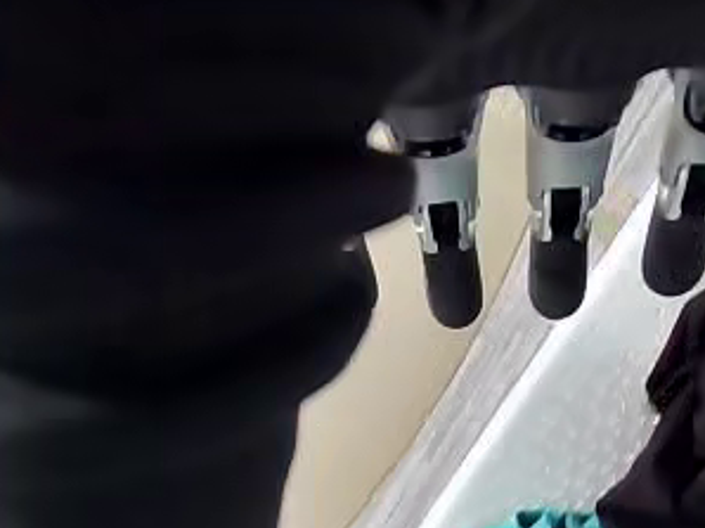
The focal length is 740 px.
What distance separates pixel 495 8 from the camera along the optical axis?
0.213 ft

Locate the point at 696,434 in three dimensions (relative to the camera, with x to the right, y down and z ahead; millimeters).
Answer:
(170, 82, 348)

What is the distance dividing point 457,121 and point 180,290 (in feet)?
0.312

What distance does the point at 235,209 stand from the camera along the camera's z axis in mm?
55

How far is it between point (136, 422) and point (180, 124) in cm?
2.1

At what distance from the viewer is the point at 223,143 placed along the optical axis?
0.176 feet

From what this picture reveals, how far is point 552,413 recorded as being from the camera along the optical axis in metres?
0.421

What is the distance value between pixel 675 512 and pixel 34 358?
1.174ft

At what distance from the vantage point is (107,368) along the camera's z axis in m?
0.054

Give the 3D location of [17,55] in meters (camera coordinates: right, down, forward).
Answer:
(-0.019, -0.011, 0.048)

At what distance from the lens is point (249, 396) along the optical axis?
5.9cm

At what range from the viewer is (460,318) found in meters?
0.184

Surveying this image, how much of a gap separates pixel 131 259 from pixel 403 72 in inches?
0.97

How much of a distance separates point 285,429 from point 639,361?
1.327 ft

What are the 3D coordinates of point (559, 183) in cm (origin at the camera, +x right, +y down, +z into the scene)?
(4.3, -1.6, 15.9)

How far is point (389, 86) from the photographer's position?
60 millimetres

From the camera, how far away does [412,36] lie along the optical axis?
5.9 cm
